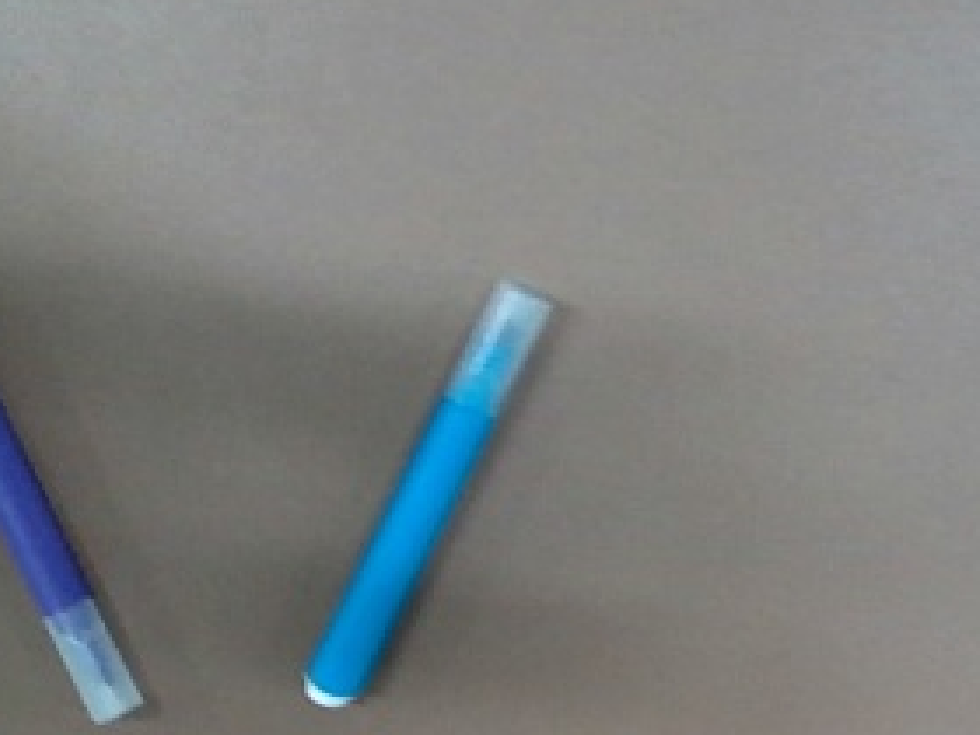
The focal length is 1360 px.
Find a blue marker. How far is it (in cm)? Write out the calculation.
Position in the image: (509, 323)
Endpoints: (323, 705), (527, 290)
Size in pixels = √((527 − 323)² + (705 − 290)²) = 462 px
Physical size ≈ 13.2 cm
Distance from the camera = focal length × physical size / size in pixels = 1360 × 13.2 / 462 = 38.9 cm
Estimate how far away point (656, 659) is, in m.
0.383
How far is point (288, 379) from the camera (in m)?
0.383
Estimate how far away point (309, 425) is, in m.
0.384
